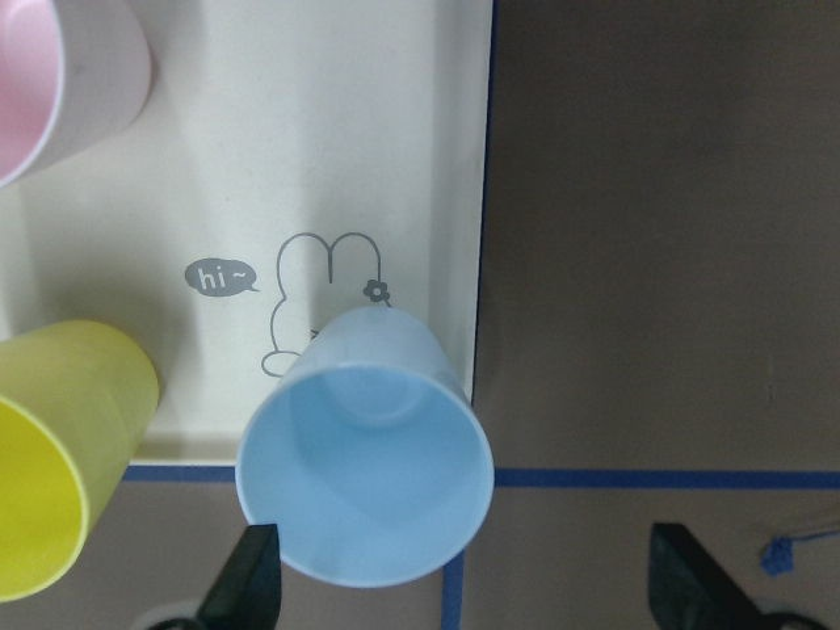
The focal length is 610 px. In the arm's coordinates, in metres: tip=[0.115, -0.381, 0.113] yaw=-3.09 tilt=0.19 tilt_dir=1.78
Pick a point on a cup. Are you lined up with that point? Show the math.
Cup: pixel (76, 381)
Where the gripper would land: (445, 375)
Offset right in the image ≈ -0.125 m
Offset up in the image ≈ 0.025 m
Image right, in the arm's axes = (cos(yaw), sin(yaw)) = (cos(-3.09), sin(-3.09)) = (-0.999, -0.052)
Image up, in the arm's axes = (-sin(yaw), cos(yaw)) = (0.052, -0.999)
Move = offset right × image right + offset up × image up = -0.125 × (-0.999, -0.052) + 0.025 × (0.052, -0.999) = (0.126, -0.018) m
Goal = tip + move = (0.115, -0.381) + (0.126, -0.018) = (0.241, -0.399) m
Distance to move = √(0.126² + (-0.018)²) = 0.127 m
Lined up (within 0.02 m)? 0.127 ≥ 0.02, so no
